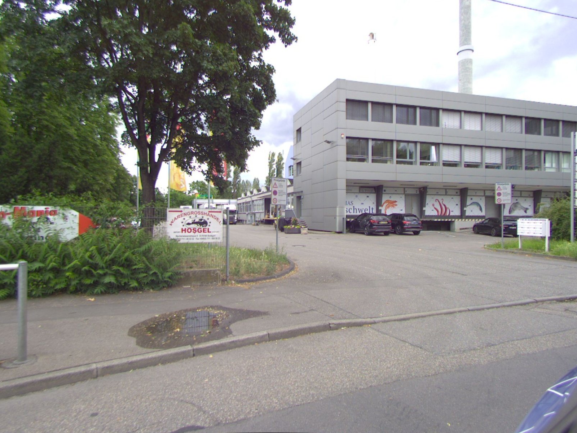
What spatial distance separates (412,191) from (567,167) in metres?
17.4

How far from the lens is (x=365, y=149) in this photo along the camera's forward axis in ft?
116

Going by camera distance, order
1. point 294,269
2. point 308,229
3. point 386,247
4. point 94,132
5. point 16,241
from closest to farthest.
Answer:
point 16,241 → point 294,269 → point 386,247 → point 94,132 → point 308,229

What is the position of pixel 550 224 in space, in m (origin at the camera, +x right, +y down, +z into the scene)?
(13.24, 0.40, 18.82)

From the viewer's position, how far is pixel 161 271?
6.92 metres

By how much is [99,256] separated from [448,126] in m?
33.6

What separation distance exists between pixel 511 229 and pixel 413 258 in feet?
62.8

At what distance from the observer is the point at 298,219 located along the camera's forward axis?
3256 centimetres

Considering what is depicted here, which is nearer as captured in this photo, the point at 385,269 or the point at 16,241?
the point at 16,241

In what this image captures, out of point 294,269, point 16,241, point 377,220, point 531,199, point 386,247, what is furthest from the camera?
point 531,199

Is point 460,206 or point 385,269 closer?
point 385,269

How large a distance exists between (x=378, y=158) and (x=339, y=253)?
69.3ft

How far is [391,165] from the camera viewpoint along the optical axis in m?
31.6

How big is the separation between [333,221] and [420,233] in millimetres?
6973

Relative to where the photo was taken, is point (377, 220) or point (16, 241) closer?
point (16, 241)

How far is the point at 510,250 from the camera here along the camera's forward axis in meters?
16.3

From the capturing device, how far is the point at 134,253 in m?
6.77

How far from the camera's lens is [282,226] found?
34.7 metres

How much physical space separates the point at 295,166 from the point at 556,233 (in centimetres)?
2607

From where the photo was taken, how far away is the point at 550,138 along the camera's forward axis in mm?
37191

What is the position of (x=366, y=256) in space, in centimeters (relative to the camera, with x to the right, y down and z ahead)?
(316, 156, 1469)

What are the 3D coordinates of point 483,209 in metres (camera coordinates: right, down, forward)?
(20.24, -0.72, 38.31)

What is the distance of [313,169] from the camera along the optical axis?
35.1 meters
